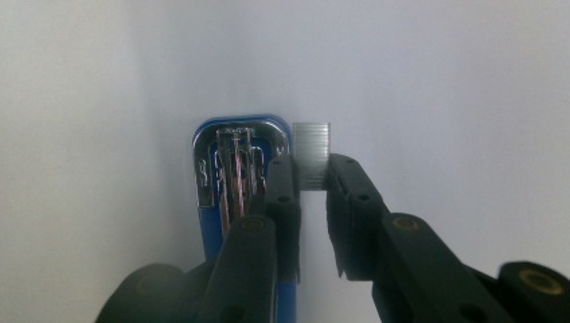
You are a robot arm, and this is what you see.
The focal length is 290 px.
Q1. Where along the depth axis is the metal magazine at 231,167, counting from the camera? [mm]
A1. Around 156 mm.

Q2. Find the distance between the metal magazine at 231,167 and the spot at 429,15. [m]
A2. Around 0.144 m.

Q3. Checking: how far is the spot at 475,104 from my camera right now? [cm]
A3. Around 17.3 cm.

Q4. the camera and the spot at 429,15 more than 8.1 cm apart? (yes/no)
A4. Yes.

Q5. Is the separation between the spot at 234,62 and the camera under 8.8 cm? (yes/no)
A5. No.

